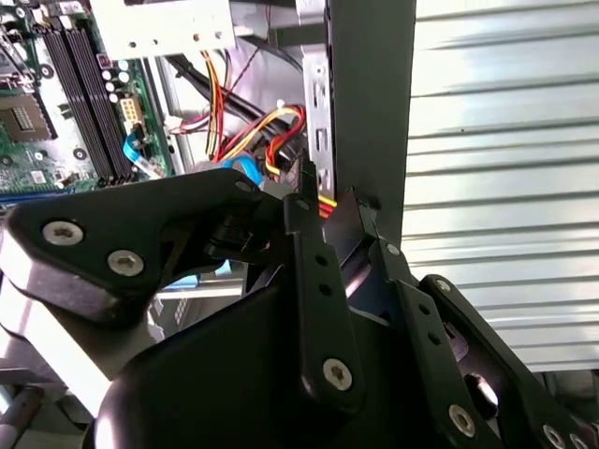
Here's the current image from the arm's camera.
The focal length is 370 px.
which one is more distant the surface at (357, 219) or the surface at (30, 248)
surface at (357, 219)
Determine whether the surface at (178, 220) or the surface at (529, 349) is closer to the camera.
surface at (178, 220)
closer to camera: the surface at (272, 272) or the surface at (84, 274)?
surface at (84, 274)
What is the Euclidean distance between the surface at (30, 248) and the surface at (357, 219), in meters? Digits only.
0.100
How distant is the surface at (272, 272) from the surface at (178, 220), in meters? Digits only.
0.029
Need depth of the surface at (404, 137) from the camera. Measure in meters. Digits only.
0.178
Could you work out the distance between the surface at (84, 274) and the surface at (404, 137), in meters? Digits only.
0.153
